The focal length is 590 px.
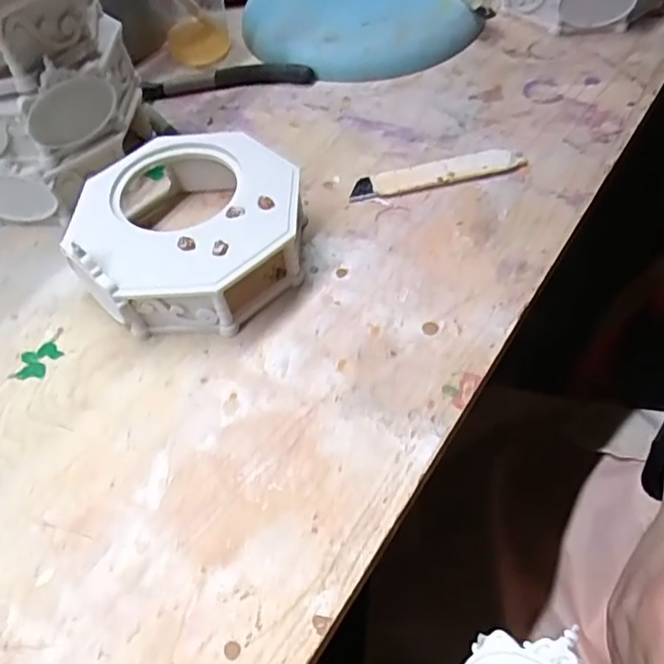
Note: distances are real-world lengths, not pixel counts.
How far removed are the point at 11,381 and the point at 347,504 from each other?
0.18 m

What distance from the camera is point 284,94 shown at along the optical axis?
1.374 feet

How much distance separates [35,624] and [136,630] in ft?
0.13

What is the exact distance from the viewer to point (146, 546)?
23.1cm

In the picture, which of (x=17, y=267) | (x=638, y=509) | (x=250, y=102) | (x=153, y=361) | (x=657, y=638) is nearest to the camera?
(x=657, y=638)

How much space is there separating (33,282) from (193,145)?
0.380 feet

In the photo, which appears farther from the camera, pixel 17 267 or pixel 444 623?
pixel 444 623

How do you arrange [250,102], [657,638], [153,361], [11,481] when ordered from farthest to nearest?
[250,102]
[153,361]
[11,481]
[657,638]

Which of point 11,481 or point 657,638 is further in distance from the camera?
point 11,481

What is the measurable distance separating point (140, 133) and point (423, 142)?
18.7cm

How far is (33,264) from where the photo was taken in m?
0.33

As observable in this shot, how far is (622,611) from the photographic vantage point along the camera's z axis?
216 millimetres

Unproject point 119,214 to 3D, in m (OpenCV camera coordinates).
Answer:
(-0.109, -0.060, 0.302)

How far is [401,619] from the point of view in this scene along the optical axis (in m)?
0.39

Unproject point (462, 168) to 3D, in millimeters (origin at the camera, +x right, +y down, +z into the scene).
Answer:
(76, -95, 349)

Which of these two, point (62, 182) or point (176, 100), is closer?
point (62, 182)

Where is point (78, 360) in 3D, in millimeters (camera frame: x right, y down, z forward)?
(-125, 14, 290)

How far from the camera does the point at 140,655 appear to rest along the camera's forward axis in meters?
0.21

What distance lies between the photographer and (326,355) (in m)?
0.28

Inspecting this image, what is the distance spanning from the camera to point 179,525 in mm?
236

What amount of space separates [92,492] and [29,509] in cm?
2.7

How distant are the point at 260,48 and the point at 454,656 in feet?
1.47

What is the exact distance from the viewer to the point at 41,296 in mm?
316
